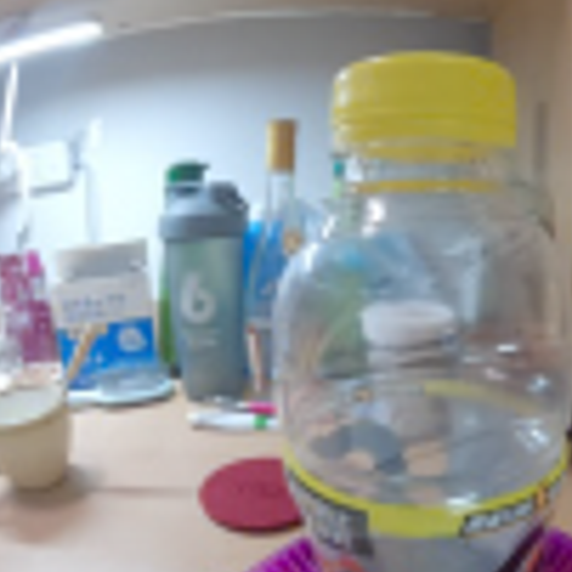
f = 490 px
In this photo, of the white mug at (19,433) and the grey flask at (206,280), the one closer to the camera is the white mug.
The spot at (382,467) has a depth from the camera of 3.0 inches.
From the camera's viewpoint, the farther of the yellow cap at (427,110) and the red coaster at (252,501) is the red coaster.
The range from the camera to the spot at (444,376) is 2.8 inches.
